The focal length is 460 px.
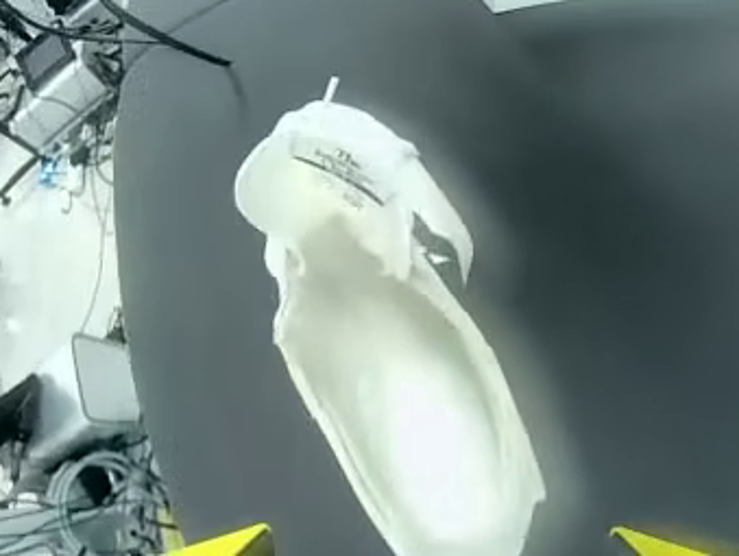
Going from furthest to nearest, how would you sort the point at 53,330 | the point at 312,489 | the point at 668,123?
the point at 53,330 > the point at 668,123 > the point at 312,489

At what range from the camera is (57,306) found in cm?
141.6

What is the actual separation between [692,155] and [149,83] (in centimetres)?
51.2

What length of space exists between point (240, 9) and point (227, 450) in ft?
1.451

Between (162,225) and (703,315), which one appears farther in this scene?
(162,225)

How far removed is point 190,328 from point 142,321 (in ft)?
0.167

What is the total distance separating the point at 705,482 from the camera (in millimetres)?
202

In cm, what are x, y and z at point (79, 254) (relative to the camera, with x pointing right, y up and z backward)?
(-106.5, 14.1, -145.2)

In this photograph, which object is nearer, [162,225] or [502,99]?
[502,99]

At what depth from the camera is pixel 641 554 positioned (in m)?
0.069

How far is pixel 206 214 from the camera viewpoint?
0.344m

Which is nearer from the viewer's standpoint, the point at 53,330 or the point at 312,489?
the point at 312,489

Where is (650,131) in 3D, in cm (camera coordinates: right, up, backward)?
(19.8, 11.9, -28.4)

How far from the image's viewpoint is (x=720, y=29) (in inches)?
12.02

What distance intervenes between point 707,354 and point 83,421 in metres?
1.069

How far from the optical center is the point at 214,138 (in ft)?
1.213

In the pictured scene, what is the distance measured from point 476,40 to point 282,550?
40.6 cm

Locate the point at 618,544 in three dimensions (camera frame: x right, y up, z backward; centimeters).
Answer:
(5.7, -6.0, -8.2)

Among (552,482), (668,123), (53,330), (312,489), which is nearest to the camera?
(552,482)

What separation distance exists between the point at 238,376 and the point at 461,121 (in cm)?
23.3

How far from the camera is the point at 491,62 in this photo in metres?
0.331

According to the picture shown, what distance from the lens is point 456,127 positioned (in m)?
0.316

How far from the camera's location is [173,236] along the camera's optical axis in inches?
13.65
